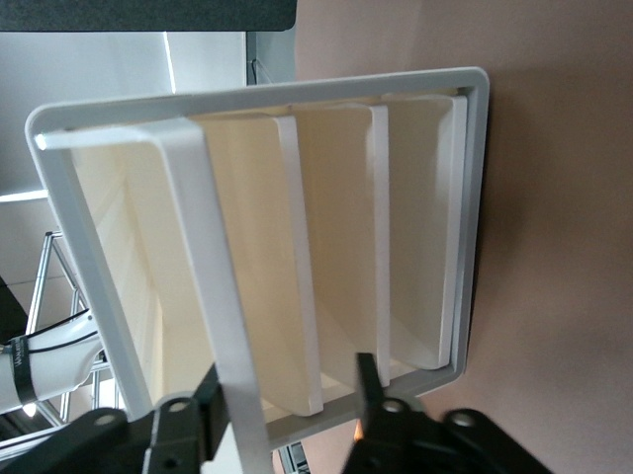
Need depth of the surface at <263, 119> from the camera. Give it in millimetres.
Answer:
243 mm
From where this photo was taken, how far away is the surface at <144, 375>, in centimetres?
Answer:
26 cm
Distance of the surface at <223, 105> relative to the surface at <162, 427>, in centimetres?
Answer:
17 cm
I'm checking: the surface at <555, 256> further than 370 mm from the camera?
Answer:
No
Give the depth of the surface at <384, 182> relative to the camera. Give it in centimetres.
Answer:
28 cm
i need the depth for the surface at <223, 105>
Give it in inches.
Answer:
8 in
